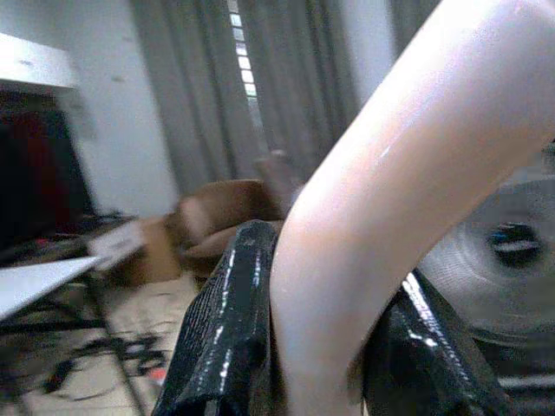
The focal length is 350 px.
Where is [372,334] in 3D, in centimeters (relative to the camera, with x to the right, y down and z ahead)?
(1.7, 2.4, 6.3)

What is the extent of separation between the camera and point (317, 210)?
0.060 metres

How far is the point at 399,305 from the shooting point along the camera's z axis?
6.1 centimetres

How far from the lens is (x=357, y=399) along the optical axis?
2.73 inches

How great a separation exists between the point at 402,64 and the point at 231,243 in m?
0.047

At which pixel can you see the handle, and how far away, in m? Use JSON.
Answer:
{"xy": [381, 217], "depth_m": 0.057}

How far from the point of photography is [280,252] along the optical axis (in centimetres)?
6.6

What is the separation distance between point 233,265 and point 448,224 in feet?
0.125

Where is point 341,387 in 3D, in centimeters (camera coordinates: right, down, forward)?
(1.2, 3.5, 6.6)

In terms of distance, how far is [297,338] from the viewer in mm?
62

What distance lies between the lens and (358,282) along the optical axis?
0.059 metres

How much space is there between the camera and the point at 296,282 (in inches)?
2.43

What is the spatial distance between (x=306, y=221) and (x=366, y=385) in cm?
3.5

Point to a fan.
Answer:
[494, 278]

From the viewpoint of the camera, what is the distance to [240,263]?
0.067 meters
